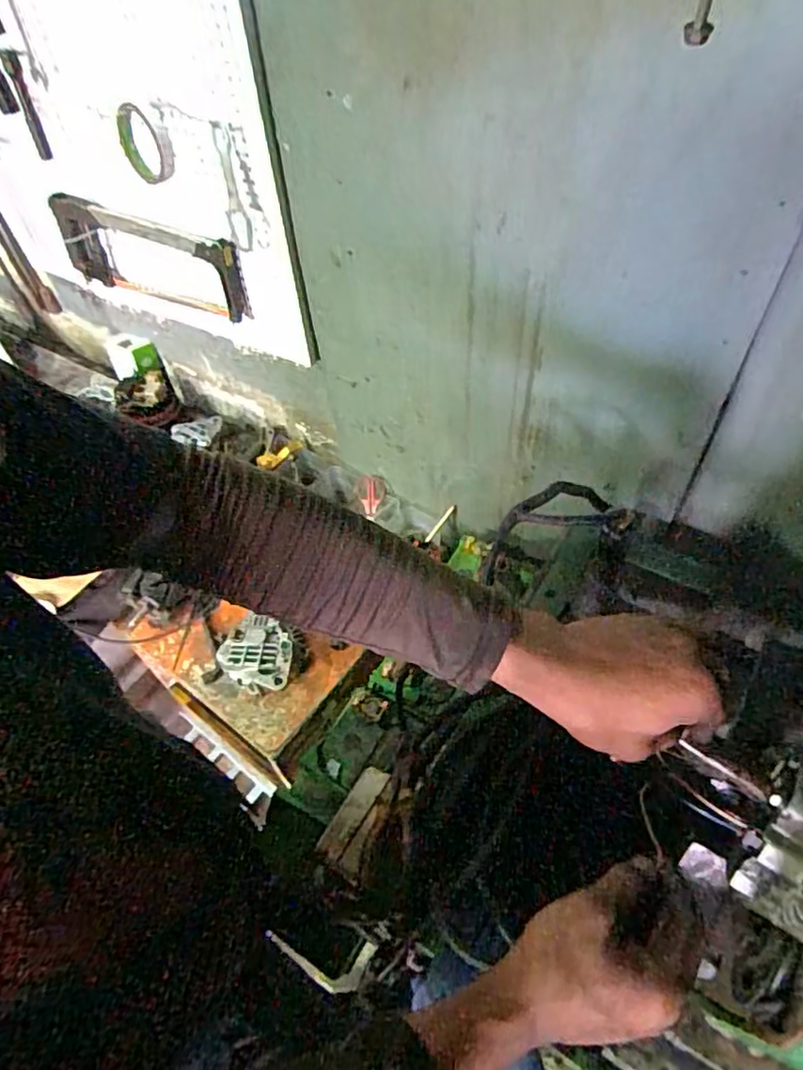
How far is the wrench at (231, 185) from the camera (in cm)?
79.8
